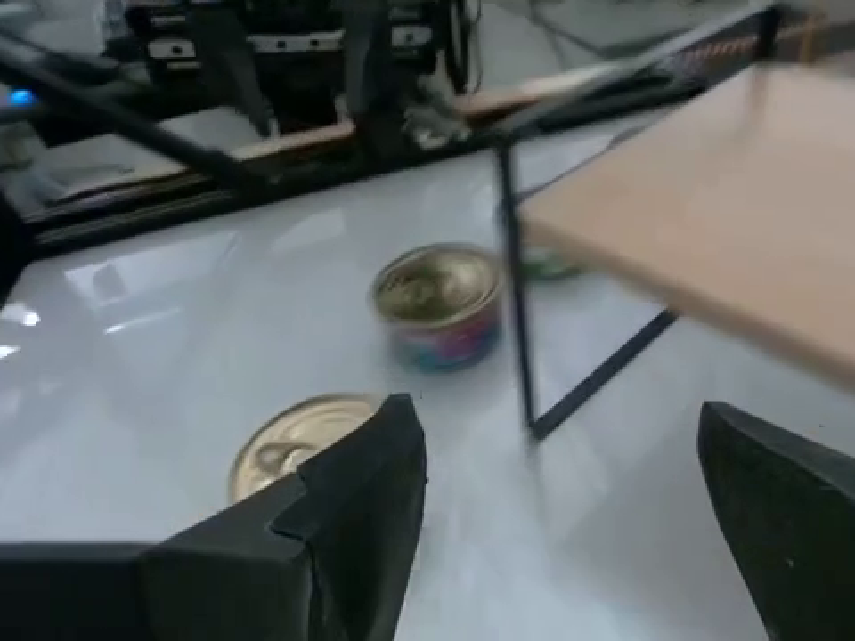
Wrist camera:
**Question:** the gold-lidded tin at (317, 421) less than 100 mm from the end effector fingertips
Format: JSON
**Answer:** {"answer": false}

